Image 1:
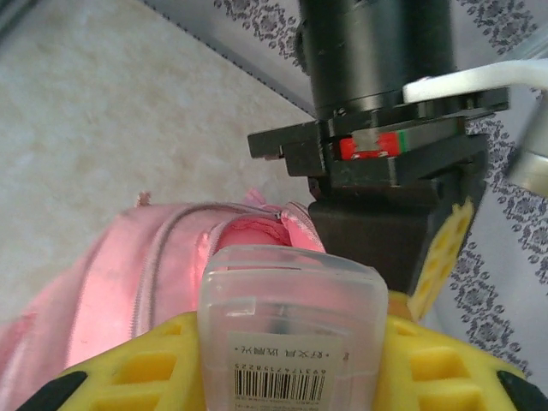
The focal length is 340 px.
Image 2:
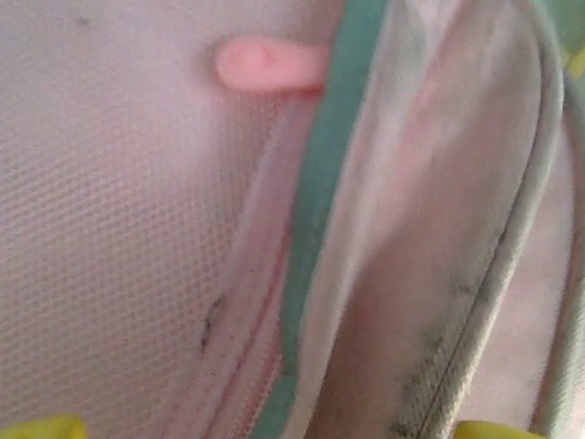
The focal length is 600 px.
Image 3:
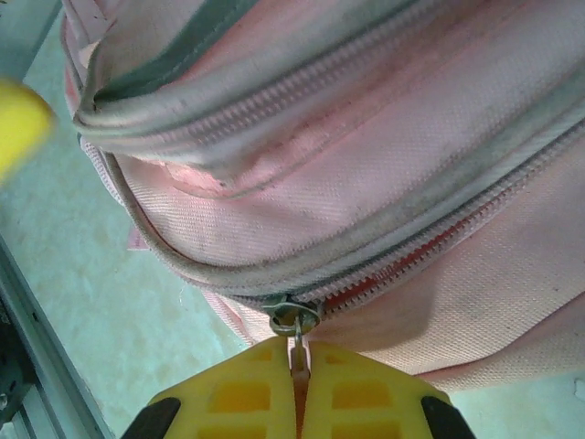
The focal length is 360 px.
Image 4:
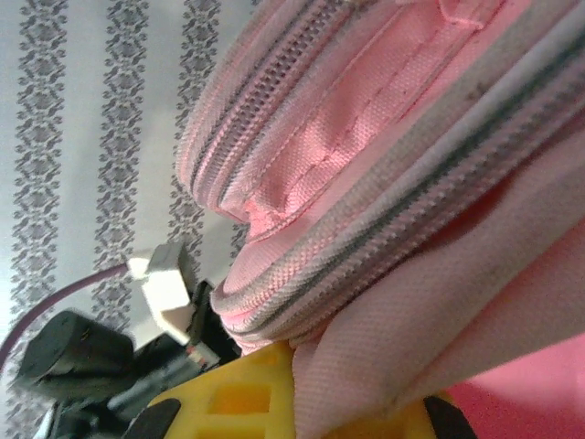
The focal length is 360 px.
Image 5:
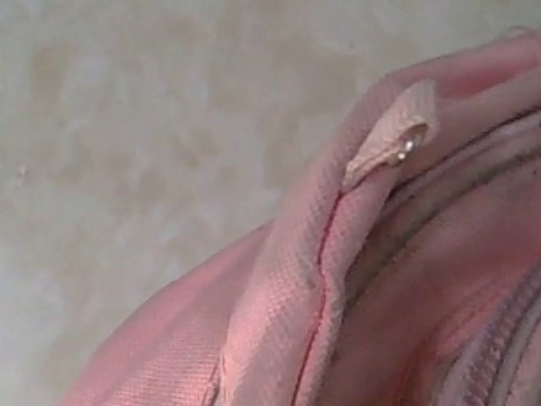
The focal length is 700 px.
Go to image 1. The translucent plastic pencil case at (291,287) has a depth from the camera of 69 millimeters.
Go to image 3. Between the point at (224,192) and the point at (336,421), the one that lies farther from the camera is the point at (224,192).
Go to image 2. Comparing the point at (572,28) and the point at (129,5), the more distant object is the point at (572,28).
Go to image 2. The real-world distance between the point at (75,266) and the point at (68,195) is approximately 20 millimeters.
